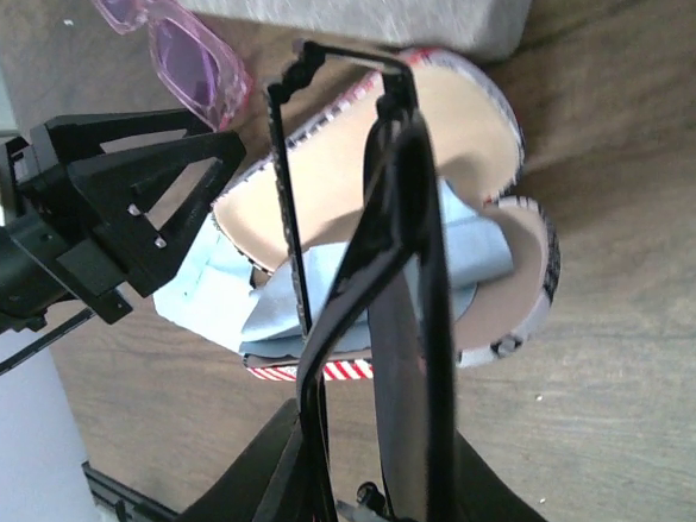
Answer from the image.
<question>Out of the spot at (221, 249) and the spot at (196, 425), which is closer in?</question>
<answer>the spot at (221, 249)</answer>
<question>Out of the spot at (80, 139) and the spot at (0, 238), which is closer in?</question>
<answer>the spot at (0, 238)</answer>
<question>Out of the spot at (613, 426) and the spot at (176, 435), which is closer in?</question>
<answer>the spot at (613, 426)</answer>
